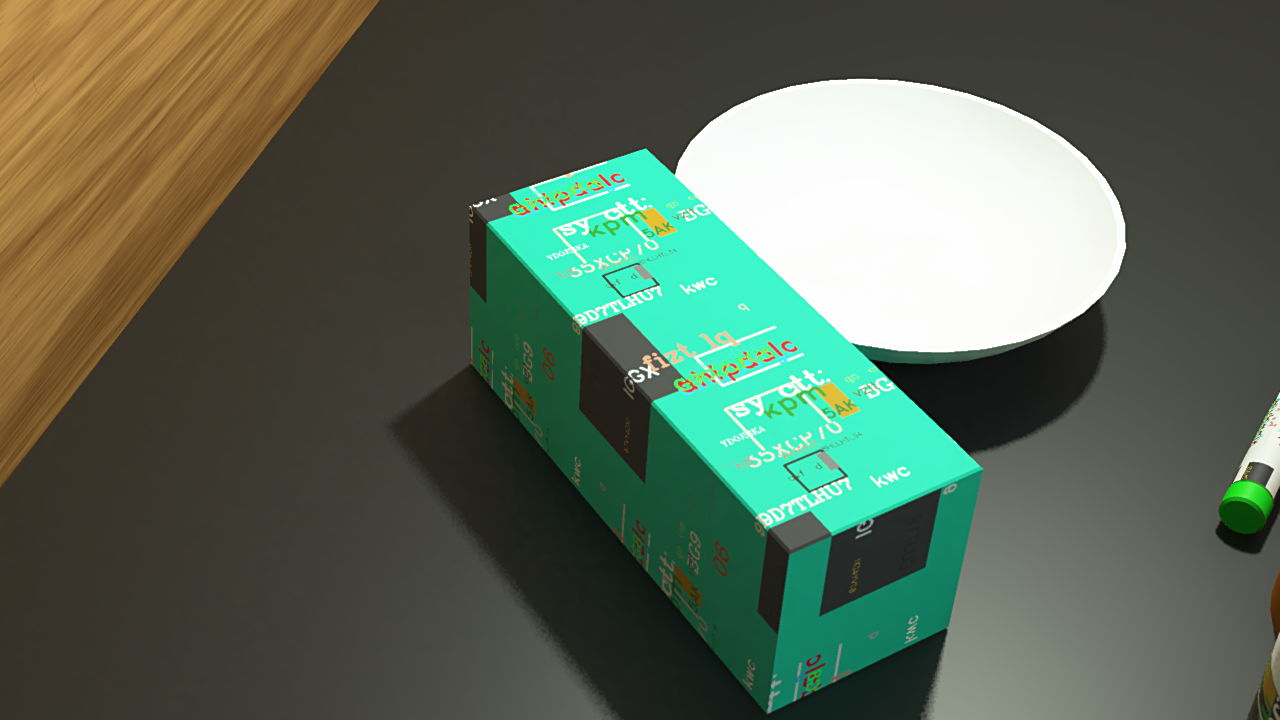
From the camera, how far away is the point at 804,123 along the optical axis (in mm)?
836

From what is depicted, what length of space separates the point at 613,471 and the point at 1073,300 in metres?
0.197

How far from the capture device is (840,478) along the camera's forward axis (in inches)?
24.06

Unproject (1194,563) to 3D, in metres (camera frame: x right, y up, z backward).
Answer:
(0.186, -0.068, -0.693)

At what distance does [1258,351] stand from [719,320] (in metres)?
0.238

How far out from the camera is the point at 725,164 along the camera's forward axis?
81.2 centimetres

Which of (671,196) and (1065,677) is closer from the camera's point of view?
(1065,677)

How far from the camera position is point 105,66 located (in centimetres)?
101.0

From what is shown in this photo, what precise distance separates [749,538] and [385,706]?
124 millimetres

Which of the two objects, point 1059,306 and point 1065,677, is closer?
point 1065,677

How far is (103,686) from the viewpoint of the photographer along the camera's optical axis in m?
0.630

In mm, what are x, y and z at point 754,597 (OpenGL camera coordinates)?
(34, -71, -615)

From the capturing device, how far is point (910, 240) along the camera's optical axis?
81.4cm

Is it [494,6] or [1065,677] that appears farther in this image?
[494,6]

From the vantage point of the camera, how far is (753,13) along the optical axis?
0.944m

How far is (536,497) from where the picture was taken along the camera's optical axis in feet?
2.299

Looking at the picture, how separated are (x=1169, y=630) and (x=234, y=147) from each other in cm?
68.7
